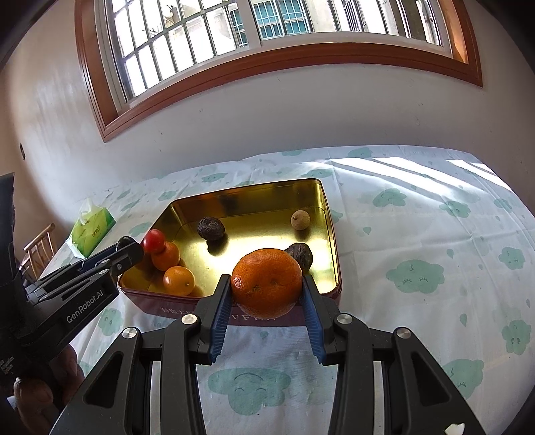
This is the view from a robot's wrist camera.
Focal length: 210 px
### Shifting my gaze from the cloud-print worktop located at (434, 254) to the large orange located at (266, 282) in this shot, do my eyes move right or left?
left

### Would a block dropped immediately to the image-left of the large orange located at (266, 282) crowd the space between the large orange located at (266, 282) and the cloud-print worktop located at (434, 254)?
no

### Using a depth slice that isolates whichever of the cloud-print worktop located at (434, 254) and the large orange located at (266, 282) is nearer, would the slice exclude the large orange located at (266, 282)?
no

